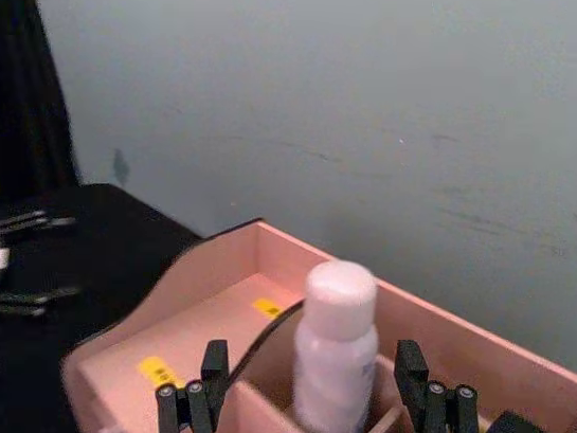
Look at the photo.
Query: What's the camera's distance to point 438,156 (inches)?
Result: I'd say 13.3 in.
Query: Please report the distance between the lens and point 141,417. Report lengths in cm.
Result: Close to 25.7 cm.
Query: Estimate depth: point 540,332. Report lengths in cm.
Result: Looks like 32.6 cm.
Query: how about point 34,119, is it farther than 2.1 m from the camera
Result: no
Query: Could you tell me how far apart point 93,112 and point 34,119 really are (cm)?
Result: approx 16.5 cm
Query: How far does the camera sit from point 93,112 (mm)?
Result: 795 mm from the camera.
